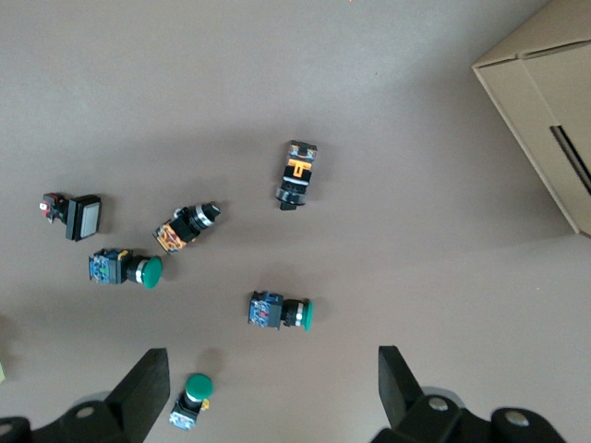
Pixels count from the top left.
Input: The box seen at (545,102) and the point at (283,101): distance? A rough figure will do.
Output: about 245 millimeters
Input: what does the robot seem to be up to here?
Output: It looks like the open gripper is positioned to pick up small parts from the surface.
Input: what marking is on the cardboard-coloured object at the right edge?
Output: a dark, narrow strip
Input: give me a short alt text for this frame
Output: Gripper above scattered switch-like parts
